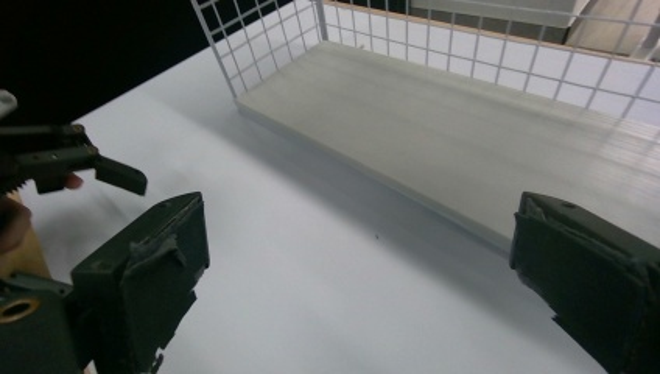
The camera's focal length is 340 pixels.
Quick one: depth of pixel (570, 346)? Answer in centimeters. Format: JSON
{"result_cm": 18.4}
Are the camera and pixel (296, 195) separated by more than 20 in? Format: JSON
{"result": false}
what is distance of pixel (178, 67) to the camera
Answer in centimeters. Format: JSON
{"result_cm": 50.2}
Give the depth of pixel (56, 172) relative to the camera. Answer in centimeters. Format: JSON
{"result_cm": 24.4}
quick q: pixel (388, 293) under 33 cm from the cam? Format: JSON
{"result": true}
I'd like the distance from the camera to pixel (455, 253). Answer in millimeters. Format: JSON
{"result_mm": 231}
